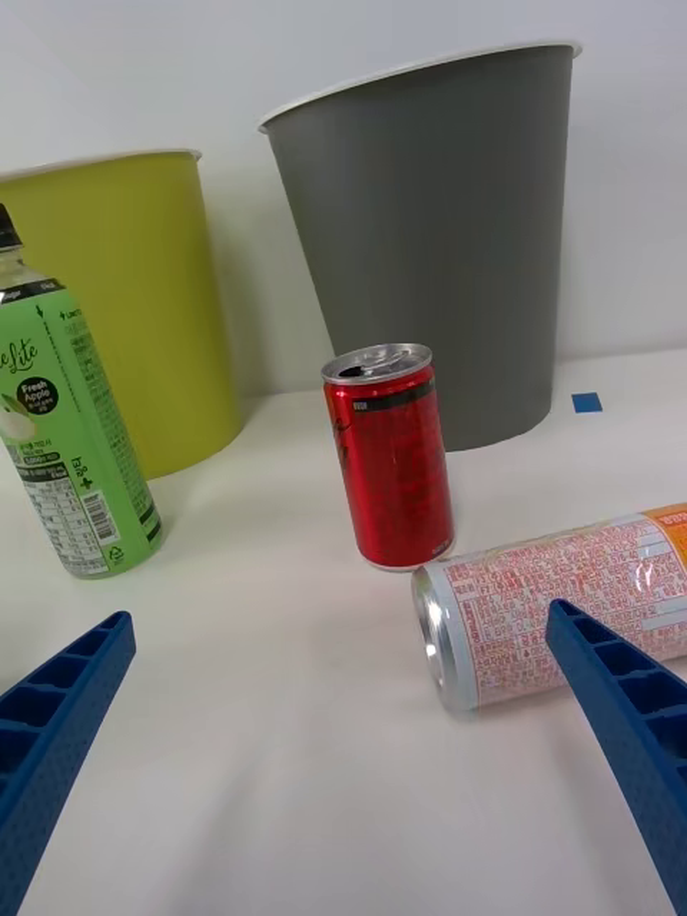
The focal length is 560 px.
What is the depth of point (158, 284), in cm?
40.1
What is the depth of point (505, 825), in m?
0.167
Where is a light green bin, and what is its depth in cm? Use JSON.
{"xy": [136, 301], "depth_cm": 39.4}
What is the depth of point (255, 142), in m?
0.479
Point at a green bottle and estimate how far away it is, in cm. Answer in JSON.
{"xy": [65, 430], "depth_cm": 29.1}
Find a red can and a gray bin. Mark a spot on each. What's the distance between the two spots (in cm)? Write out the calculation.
Red can: pixel (391, 457), depth ≈ 25.7 cm
Gray bin: pixel (430, 238), depth ≈ 33.2 cm
Offset in the image plane ≈ 13.3 cm
Depth offset = 33.2 - 25.7 = 7.5 cm
Total distance = √(offset in the image plane² + depth offset²) = √(13.3² + 7.5²) = 15.3 cm
